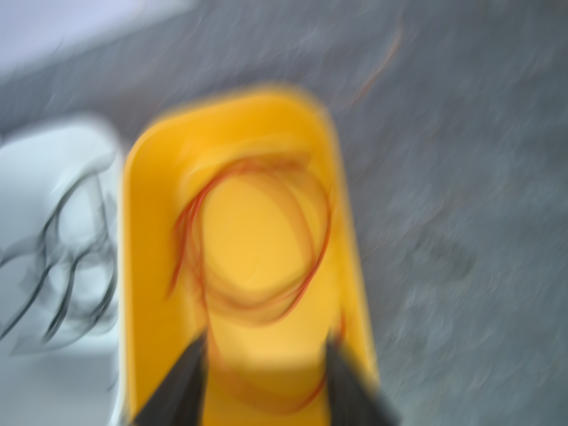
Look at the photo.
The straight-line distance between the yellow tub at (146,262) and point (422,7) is 0.315 m.
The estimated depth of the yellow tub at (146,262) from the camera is 0.199 m.
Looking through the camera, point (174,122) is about 0.191 m away.
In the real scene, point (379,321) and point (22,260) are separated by 0.347 m, point to point.
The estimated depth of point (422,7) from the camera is 0.236 m.
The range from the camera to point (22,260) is 0.247 m.
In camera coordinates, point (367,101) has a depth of 0.234 m.
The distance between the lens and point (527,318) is 0.201 m.
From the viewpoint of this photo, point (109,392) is 0.239 m away.
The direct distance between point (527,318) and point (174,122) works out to 0.291 m.
